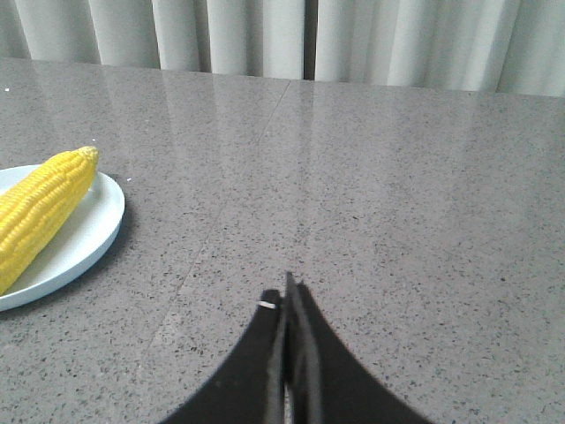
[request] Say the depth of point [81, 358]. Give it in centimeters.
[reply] In camera coordinates, point [81, 358] has a depth of 27.3 cm.
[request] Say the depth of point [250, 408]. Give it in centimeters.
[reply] In camera coordinates, point [250, 408] has a depth of 6.5 cm.
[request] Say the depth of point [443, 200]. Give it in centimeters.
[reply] In camera coordinates, point [443, 200] has a depth of 41.8 cm.
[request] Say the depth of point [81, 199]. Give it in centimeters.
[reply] In camera coordinates, point [81, 199] has a depth of 38.6 cm.
